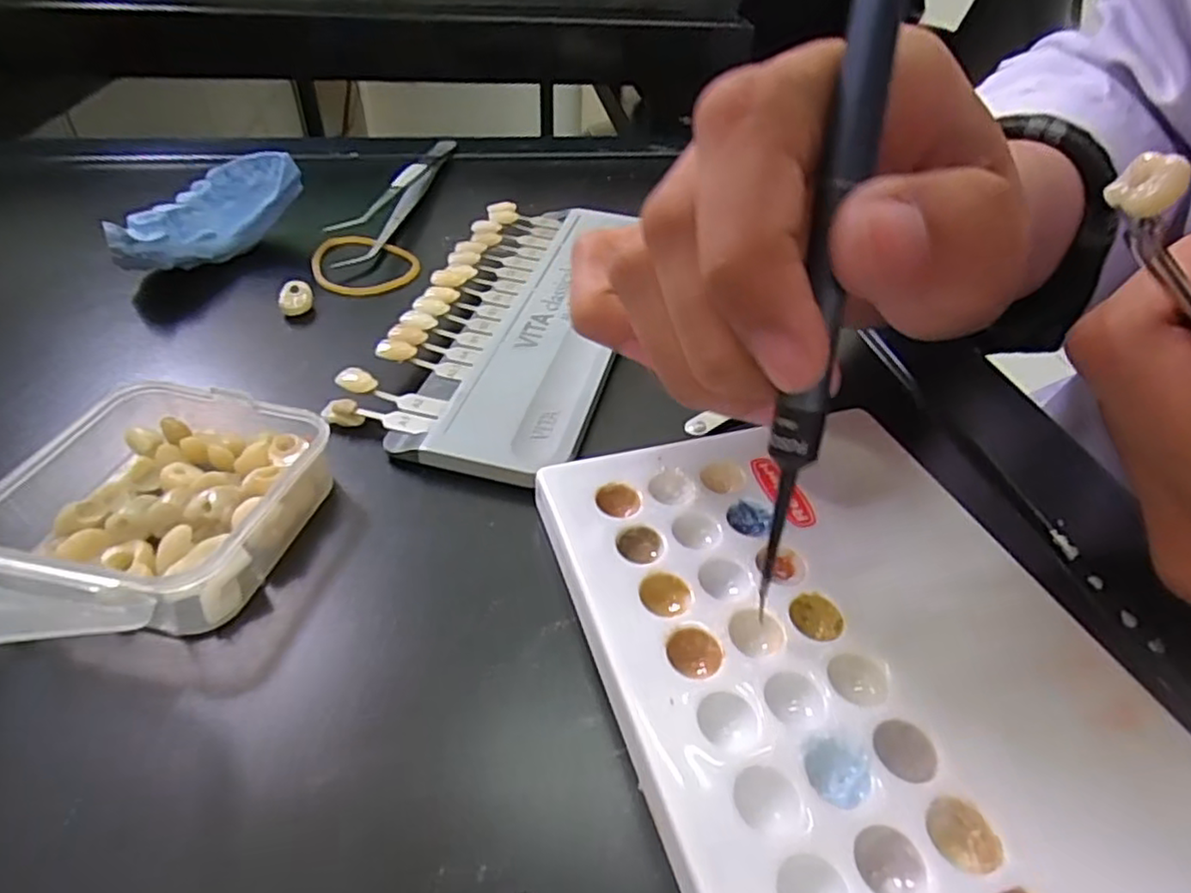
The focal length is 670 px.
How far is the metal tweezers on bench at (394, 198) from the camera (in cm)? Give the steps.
Edges: (328, 235), (454, 140)
Actual size ~ 7.1 cm
Size in the image = sqrt((454 - 328)**2 + (235 - 140)**2) = 158 px
Depth = focal length * actual size / size in the image = 670 * 7.1 / 158 = 30.1 cm
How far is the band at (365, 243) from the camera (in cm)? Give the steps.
Edges: (310, 263), (421, 271)
Actual size ~ 4.3 cm
Size in the image = sqrt((421 - 310)**2 + (271 - 263)**2) = 111 px
Depth = focal length * actual size / size in the image = 670 * 4.3 / 111 = 26.0 cm
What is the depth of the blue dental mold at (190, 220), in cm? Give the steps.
Edges: (116, 263), (301, 173)
Actual size ~ 7.5 cm
Size in the image = sqrt((301 - 116)**2 + (263 - 173)**2) = 206 px
Depth = focal length * actual size / size in the image = 670 * 7.5 / 206 = 24.4 cm
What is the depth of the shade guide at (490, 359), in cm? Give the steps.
Edges: (567, 209), (460, 474)
Actual size ~ 9.5 cm
Size in the image = sqrt((567 - 460)**2 + (474 - 209)**2) = 286 px
Depth = focal length * actual size / size in the image = 670 * 9.5 / 286 = 22.3 cm
